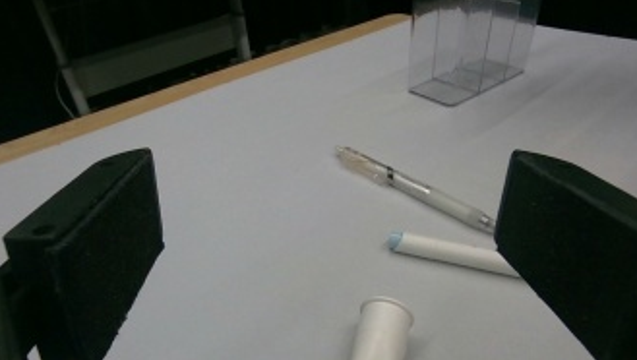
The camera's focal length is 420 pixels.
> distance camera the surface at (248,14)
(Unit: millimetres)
2397 millimetres
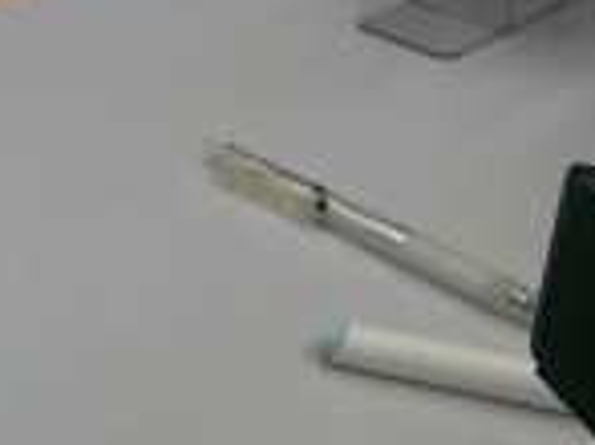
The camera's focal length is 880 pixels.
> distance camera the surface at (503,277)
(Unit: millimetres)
291 millimetres
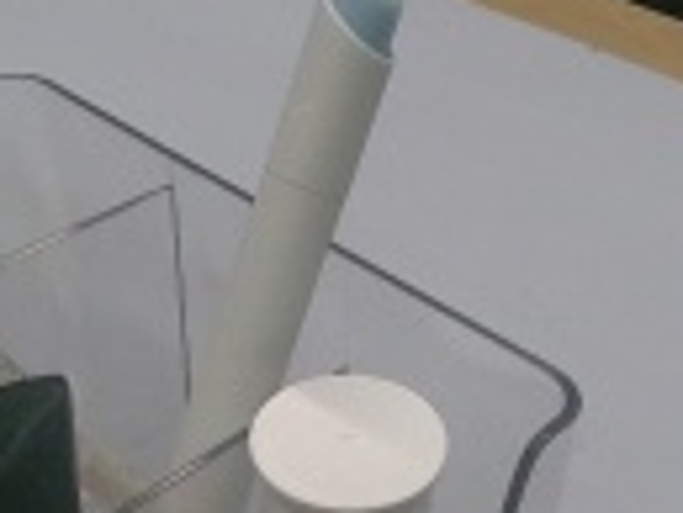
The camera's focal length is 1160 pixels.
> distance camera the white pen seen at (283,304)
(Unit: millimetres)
169 millimetres
